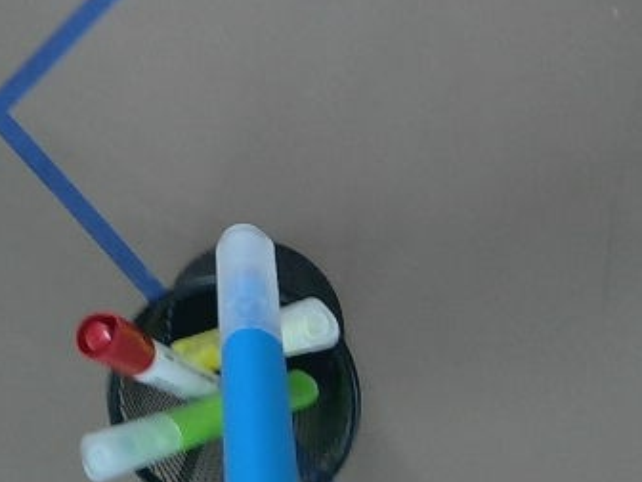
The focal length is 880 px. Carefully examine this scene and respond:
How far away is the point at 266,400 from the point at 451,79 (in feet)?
0.743

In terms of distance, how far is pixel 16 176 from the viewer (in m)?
0.394

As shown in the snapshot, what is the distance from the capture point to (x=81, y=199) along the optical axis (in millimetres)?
395

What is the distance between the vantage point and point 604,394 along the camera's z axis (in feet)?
1.341

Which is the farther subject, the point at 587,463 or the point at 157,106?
the point at 587,463

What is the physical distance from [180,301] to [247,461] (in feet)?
0.587

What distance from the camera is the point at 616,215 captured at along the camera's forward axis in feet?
1.300

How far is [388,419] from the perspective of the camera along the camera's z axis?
1.349ft

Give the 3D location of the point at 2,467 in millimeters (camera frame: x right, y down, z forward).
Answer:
(-155, 111, 417)

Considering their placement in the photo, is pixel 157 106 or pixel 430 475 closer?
pixel 157 106

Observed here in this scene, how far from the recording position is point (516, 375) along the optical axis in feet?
1.337

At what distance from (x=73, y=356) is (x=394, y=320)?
0.151 metres

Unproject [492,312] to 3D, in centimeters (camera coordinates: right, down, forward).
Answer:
(7.5, 3.2, 40.3)

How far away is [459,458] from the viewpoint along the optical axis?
0.414 metres

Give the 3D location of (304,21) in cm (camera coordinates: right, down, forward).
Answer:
(-0.7, -9.5, 38.3)

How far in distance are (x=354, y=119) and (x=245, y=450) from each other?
0.742 ft

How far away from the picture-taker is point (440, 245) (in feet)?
1.308

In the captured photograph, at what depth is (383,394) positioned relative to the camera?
1.343 feet

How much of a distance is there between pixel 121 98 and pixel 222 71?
0.047 meters

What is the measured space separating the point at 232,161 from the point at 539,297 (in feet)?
0.484
